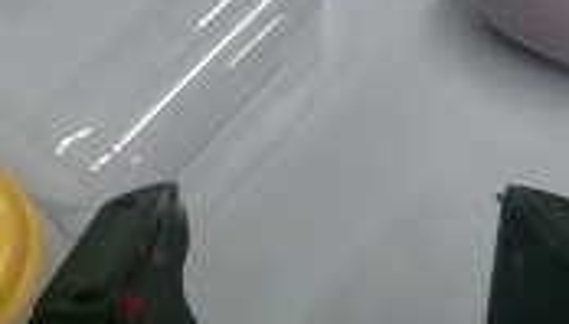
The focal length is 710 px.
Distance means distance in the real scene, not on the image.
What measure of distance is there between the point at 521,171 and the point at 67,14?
134 millimetres

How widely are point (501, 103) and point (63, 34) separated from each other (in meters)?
0.123

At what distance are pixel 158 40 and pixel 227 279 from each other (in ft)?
0.240

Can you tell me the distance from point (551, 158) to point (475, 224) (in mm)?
26

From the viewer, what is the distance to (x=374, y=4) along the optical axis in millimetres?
204

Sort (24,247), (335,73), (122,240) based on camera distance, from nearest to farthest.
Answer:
1. (122,240)
2. (24,247)
3. (335,73)

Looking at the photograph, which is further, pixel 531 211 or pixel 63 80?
pixel 63 80

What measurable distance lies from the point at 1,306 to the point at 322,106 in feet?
0.311

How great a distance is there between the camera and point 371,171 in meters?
0.181

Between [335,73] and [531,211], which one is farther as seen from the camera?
[335,73]

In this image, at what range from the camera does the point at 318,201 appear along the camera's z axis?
17.9 cm

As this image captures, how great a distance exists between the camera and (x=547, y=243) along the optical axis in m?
0.088

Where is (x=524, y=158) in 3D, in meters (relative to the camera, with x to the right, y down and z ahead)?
(0.060, -0.001, 0.180)

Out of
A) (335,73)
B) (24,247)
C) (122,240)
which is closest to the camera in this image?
(122,240)

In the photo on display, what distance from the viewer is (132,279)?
0.079 m

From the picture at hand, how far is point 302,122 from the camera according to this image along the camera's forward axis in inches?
7.45

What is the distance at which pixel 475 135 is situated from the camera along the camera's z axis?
0.603ft

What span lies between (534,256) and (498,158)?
0.305 ft

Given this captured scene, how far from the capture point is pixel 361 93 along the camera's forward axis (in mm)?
192

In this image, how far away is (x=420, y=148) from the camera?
183 mm

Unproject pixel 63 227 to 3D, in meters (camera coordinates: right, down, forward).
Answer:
(-0.056, 0.017, 0.178)

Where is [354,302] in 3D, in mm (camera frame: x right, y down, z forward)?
(17, 33, 167)

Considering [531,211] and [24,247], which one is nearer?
[531,211]
